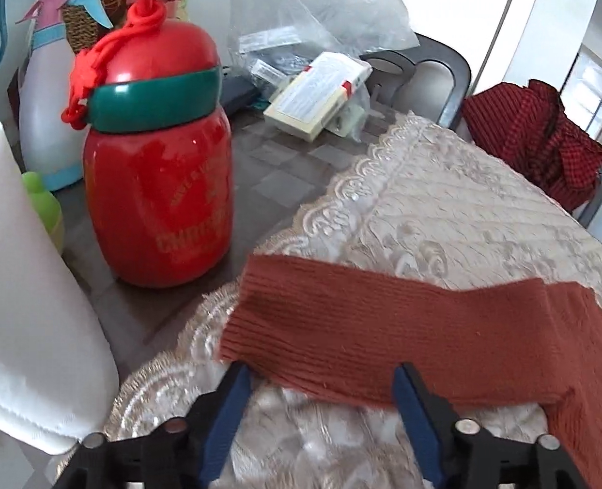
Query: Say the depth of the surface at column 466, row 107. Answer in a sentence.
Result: The camera sees the surface at column 466, row 107 at a depth of 0.644 metres.
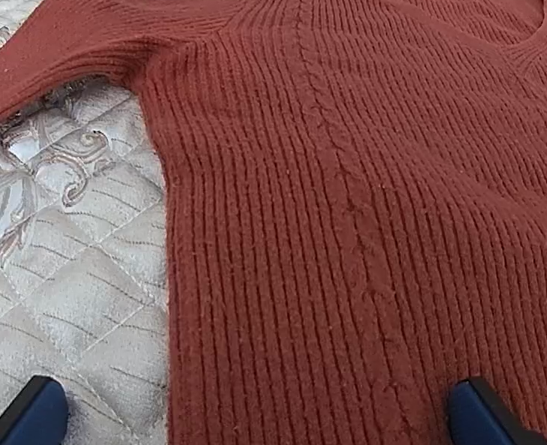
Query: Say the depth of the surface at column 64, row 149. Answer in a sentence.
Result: The camera sees the surface at column 64, row 149 at a depth of 0.170 metres.
